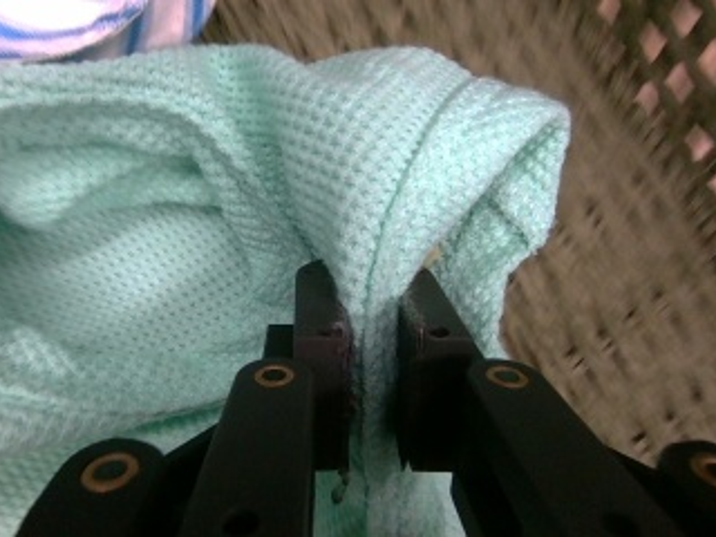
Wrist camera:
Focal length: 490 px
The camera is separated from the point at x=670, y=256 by 0.135 m.
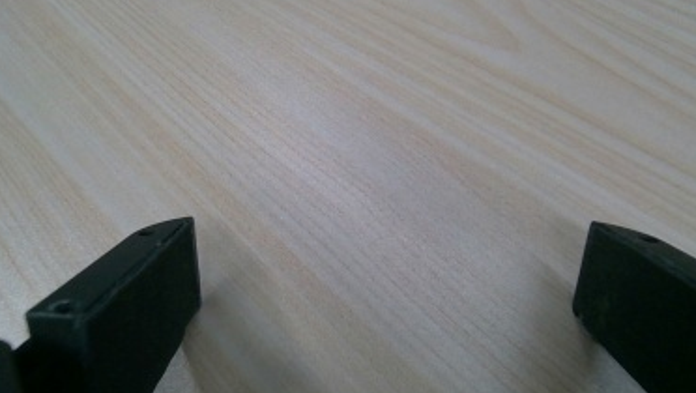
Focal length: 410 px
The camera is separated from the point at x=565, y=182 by 0.114 m.
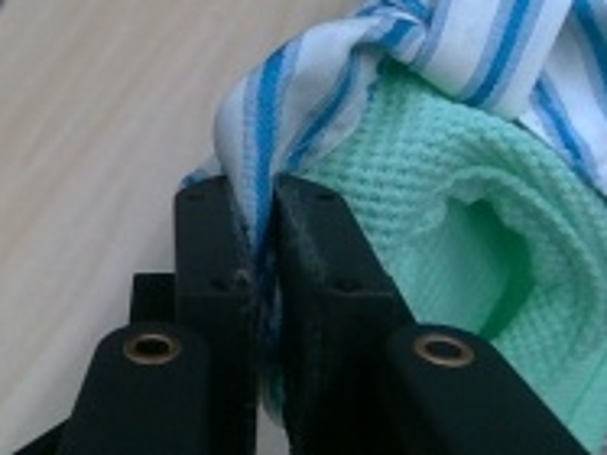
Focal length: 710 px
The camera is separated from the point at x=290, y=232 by 0.090 m.
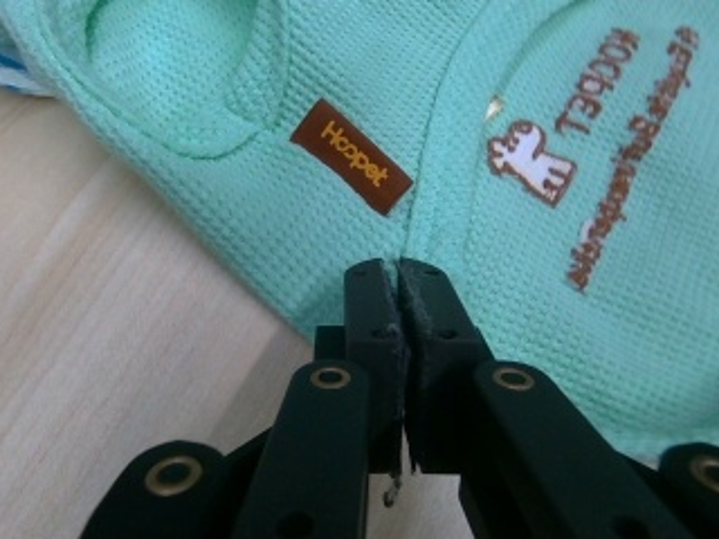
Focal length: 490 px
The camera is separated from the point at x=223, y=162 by 0.102 m.
